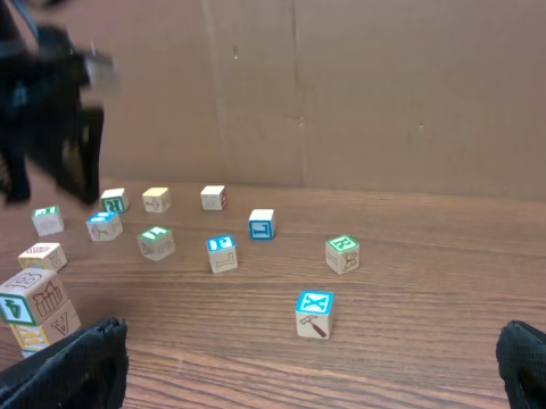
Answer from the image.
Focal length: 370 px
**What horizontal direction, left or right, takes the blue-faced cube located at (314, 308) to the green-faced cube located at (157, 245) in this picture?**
left

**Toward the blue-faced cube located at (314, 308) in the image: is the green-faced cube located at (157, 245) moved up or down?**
down

